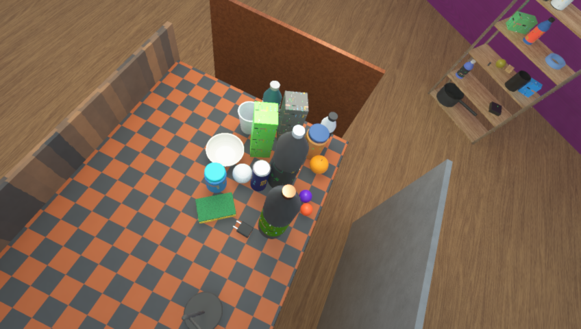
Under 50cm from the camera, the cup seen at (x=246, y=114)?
No

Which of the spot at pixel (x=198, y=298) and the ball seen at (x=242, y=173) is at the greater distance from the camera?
The ball seen at (x=242, y=173) lies farther out.

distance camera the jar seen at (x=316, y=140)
Close to 92.6cm.

